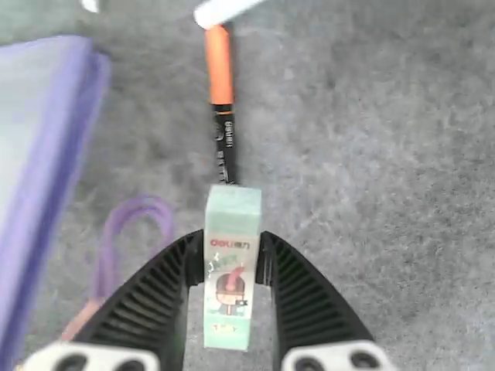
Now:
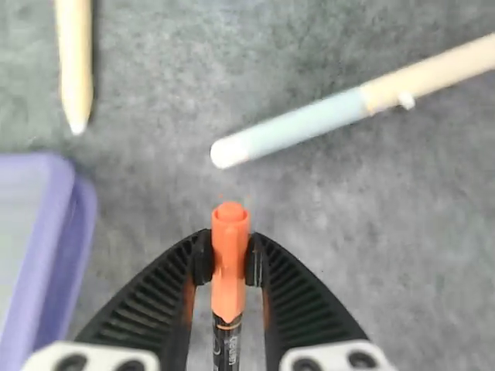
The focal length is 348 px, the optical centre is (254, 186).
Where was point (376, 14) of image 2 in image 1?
out of view
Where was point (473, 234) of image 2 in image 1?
[416, 79]
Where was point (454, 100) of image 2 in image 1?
out of view
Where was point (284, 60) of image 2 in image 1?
out of view
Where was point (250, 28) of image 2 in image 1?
out of view
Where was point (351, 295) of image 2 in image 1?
[323, 149]
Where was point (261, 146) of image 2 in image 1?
[233, 11]
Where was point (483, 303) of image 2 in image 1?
[436, 146]
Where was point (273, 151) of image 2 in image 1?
[243, 17]
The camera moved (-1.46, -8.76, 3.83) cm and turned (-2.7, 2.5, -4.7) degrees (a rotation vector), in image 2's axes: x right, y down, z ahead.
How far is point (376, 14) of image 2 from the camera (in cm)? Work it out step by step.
In image 1: out of view, so can't triangulate
Estimated depth ~ 13.3 cm
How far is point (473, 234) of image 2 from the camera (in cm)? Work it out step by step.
In image 1: (416, 79)
Lens distortion: small
Corrected for the turn = (416, 79) rotated by (2.7, -2.5, 4.7) degrees = (409, 76)
Shift in y = 76 - 234 = -158 px
Pixels from centre = 76 - 186 = -110 px
Depth = (focal length * move down - pixels from centre * move ahead) / shift = (348 * (-8.76) - (-110) * 3.83) / (-158) = (-3048.48 - (-421.3)) / (-158) = -2627.18 / (-158) = 16.6 cm
